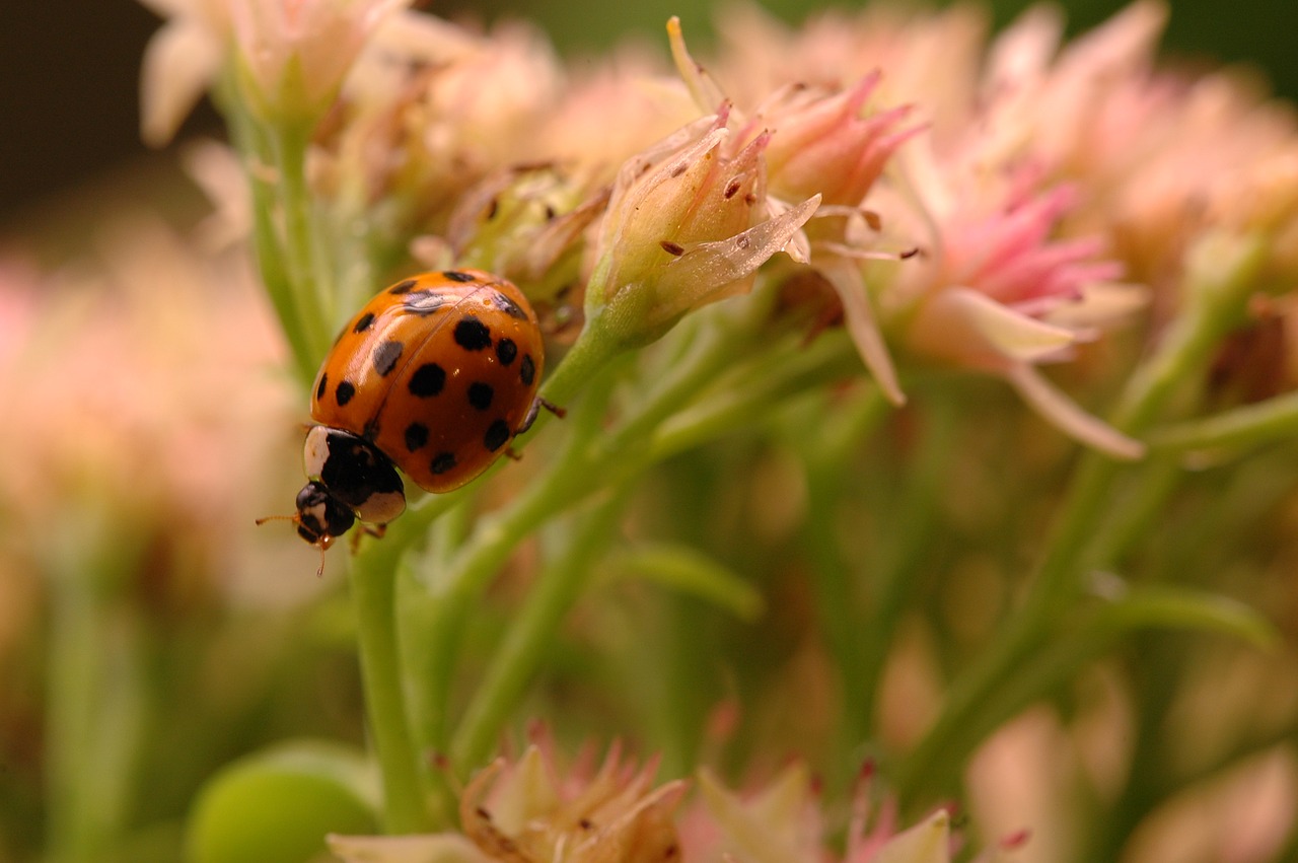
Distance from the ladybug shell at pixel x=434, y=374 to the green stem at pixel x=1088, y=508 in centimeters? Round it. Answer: 2 centimetres
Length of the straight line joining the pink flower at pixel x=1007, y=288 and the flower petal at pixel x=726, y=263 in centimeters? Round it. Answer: 1 centimetre
